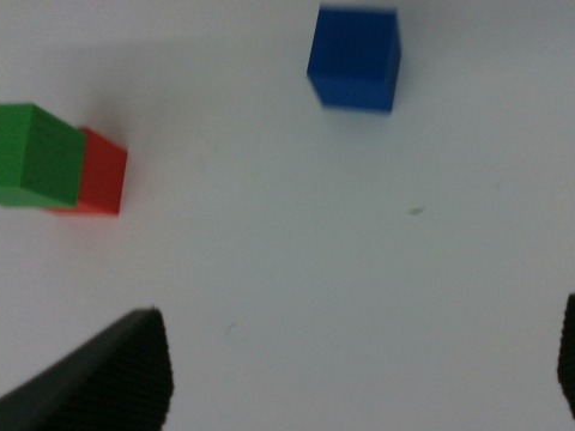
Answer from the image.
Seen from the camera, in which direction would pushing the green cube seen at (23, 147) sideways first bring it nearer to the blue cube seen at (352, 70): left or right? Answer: Right
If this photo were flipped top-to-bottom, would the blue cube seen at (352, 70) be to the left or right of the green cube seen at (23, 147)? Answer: Right
